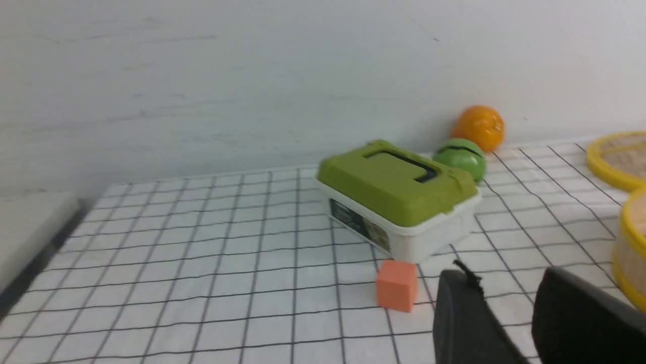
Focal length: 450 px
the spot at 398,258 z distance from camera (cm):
46
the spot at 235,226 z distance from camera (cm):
56
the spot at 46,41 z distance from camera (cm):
60
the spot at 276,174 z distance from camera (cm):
68
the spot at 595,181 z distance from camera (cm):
58
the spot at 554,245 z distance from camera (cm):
47
